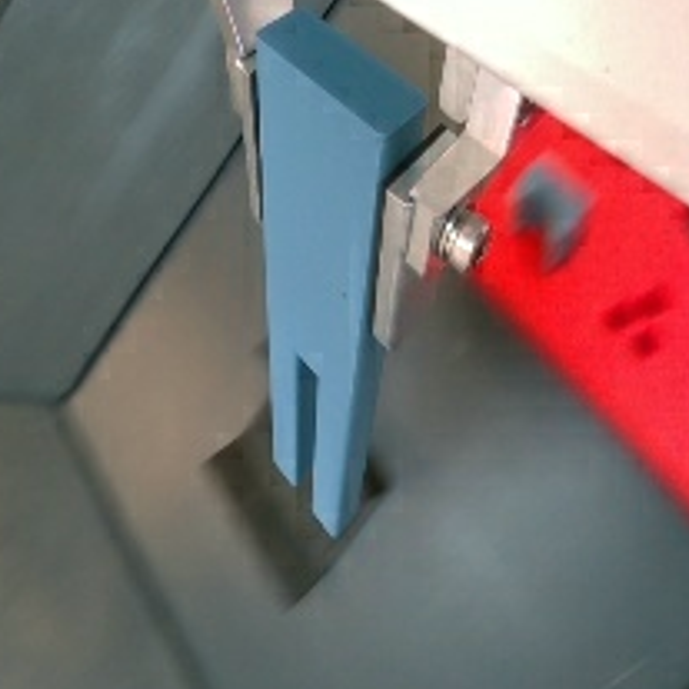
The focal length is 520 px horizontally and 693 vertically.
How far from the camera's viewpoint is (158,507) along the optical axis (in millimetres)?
499

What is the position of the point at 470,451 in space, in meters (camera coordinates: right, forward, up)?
(0.100, 0.420, -0.064)

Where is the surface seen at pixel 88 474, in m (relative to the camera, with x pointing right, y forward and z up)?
(-0.267, 0.523, -0.102)

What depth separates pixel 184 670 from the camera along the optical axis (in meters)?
0.46

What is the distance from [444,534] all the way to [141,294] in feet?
1.15

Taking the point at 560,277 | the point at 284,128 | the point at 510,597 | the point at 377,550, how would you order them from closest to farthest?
the point at 284,128
the point at 560,277
the point at 510,597
the point at 377,550

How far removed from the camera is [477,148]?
103 mm

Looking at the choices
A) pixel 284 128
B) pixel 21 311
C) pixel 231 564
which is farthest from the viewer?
pixel 21 311

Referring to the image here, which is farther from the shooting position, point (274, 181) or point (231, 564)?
point (231, 564)

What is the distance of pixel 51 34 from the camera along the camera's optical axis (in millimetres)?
448

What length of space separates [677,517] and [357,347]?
33.4 cm

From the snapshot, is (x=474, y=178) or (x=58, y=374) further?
(x=58, y=374)

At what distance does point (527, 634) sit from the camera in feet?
1.29

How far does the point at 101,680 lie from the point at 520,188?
449 millimetres

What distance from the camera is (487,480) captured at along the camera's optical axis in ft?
1.36

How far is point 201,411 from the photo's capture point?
49.6cm

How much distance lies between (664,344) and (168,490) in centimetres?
42.1

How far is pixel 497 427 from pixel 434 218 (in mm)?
338

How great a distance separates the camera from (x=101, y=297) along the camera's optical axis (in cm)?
52.4

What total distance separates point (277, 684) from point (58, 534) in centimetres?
23.9

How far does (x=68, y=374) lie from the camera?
21.23 inches

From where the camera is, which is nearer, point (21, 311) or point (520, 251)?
point (520, 251)

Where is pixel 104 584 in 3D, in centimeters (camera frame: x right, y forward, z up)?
(-22.7, 47.6, -17.1)
